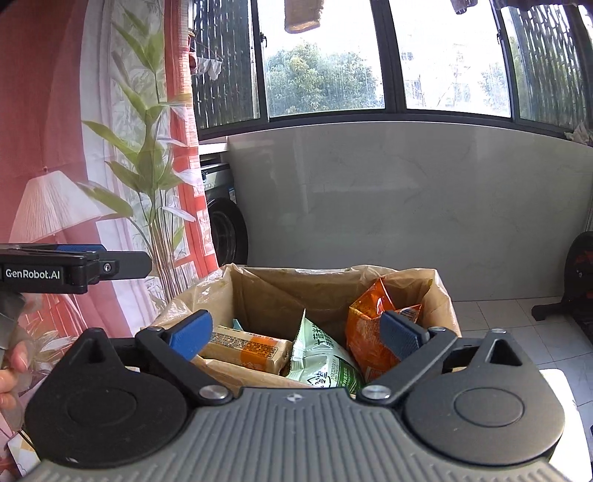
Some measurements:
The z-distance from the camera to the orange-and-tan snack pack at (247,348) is 11.4 inches.
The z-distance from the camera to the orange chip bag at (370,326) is 10.7 inches.
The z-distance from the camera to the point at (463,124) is 42.2 inches.
